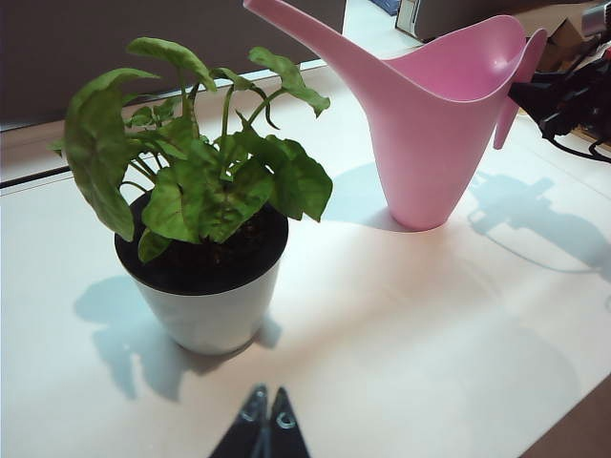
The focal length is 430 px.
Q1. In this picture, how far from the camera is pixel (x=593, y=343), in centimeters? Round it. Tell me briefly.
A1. The estimated depth of pixel (x=593, y=343) from the camera is 45 cm.

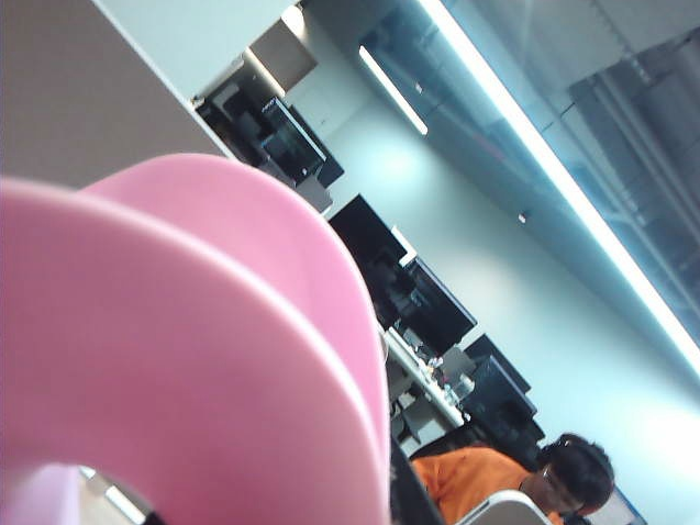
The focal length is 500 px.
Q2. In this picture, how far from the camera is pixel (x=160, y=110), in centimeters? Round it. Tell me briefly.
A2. The estimated depth of pixel (x=160, y=110) from the camera is 48 cm.

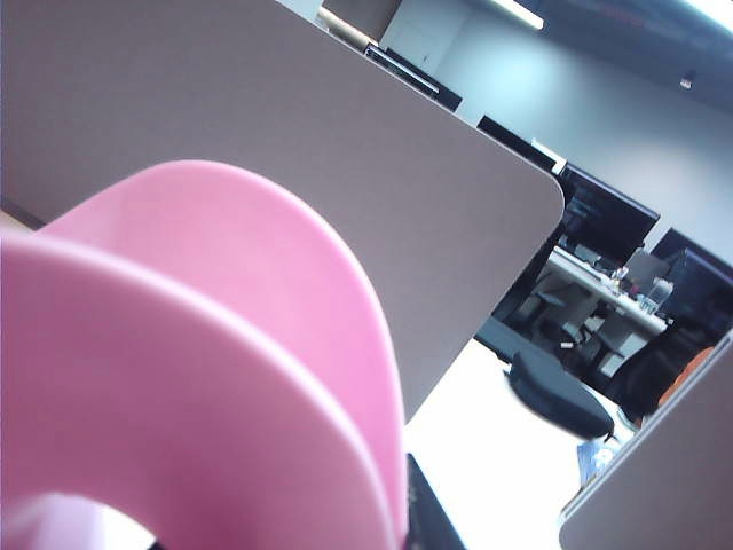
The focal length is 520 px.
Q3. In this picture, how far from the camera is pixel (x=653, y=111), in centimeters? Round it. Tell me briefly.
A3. The estimated depth of pixel (x=653, y=111) from the camera is 496 cm.

